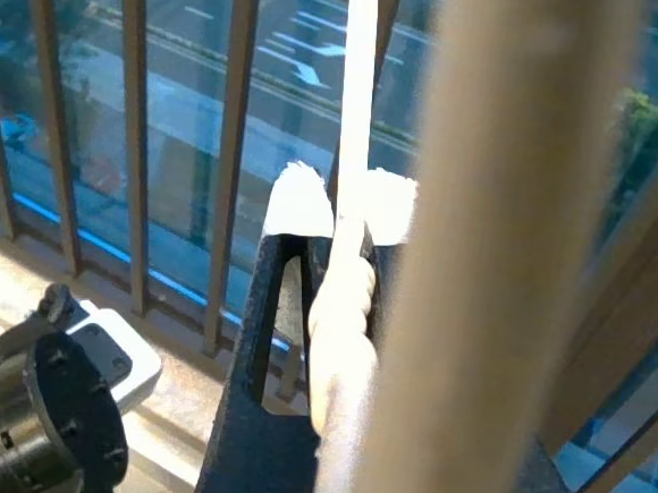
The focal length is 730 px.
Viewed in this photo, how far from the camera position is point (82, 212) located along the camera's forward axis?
1.08m

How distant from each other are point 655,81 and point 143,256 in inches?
27.91

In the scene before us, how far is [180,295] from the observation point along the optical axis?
1.10 meters

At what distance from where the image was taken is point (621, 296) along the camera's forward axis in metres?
0.69

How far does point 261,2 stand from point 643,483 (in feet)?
2.24

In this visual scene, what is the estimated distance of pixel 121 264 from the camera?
3.713 ft

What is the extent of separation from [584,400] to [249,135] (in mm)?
465

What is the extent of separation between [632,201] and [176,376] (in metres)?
0.72

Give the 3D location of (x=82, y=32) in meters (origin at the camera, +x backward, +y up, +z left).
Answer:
(-0.818, 0.248, 0.286)

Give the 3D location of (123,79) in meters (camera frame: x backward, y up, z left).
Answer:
(-0.838, 0.196, 0.243)

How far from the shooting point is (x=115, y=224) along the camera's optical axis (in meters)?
1.07

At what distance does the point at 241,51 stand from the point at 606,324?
442mm

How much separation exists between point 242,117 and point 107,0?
7.67 inches

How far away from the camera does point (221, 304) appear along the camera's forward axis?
100.5 cm

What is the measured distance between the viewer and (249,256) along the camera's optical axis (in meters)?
0.93

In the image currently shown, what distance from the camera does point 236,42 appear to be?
2.318 feet

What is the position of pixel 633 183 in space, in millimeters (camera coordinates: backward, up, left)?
(-624, 53, -254)

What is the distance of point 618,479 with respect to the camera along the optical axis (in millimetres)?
820
